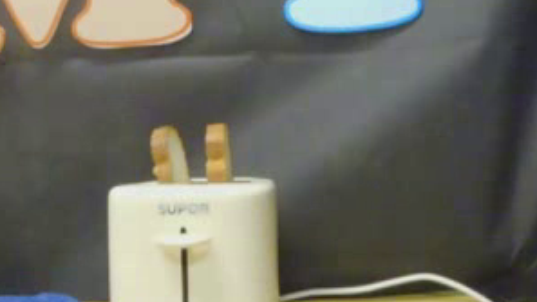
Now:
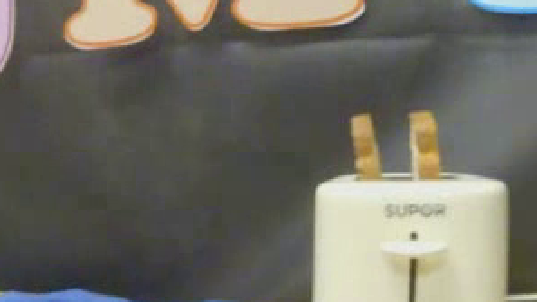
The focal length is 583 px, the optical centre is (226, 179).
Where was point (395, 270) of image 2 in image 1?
[168, 259]
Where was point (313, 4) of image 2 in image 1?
[145, 25]
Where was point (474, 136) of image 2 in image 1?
[283, 145]
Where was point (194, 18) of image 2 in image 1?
[37, 37]
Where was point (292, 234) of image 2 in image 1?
hidden
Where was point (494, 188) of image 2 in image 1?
[261, 189]
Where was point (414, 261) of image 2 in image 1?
[184, 251]
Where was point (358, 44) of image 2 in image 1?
[185, 61]
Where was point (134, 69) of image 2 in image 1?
out of view
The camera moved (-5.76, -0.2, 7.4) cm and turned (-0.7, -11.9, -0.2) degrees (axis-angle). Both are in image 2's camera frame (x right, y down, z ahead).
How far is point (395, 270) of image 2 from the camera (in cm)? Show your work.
Same point in image 1: (168, 259)
Lens distortion: too large to triangulate
Depth ≈ 34.5 cm
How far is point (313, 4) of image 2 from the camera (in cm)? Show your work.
Same point in image 1: (145, 25)
Lens distortion: too large to triangulate
Depth ≈ 65.3 cm
